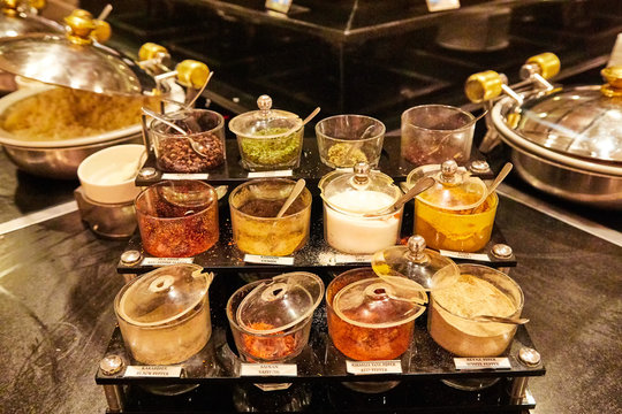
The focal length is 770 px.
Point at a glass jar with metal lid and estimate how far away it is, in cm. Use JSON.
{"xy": [359, 209], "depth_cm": 82.9}
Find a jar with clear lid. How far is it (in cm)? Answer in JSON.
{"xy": [453, 208], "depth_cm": 83.5}
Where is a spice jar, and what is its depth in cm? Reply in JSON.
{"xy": [372, 314], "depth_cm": 78.4}
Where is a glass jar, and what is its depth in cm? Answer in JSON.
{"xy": [165, 314], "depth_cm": 80.2}
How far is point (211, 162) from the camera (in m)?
0.910
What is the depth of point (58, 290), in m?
1.027
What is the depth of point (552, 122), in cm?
107.5
